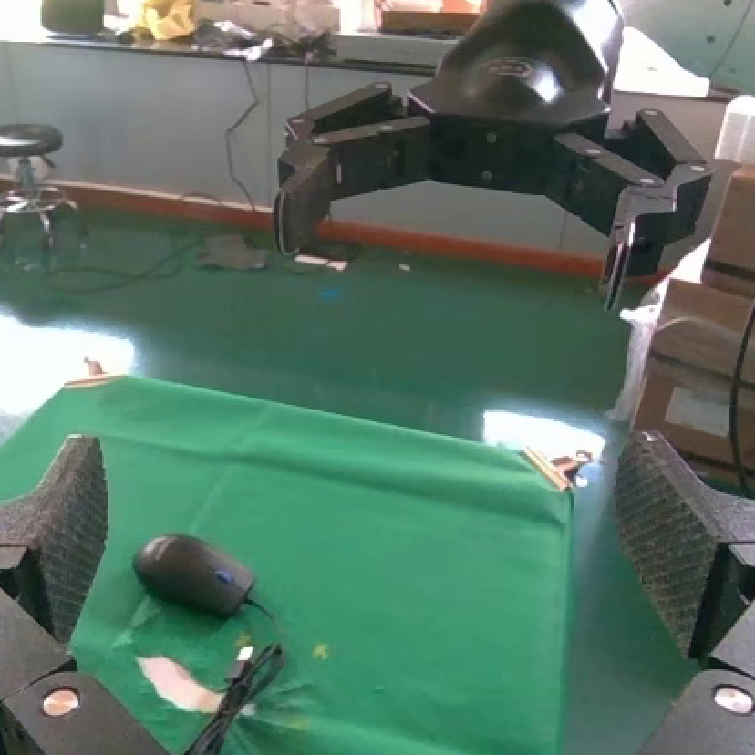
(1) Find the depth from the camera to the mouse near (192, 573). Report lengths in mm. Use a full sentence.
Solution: The depth of the mouse near (192, 573) is 667 millimetres.
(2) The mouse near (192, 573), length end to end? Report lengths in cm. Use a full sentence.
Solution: The span of the mouse near (192, 573) along its longest direction is 10.2 centimetres.
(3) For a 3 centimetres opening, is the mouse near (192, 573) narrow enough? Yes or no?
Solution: No
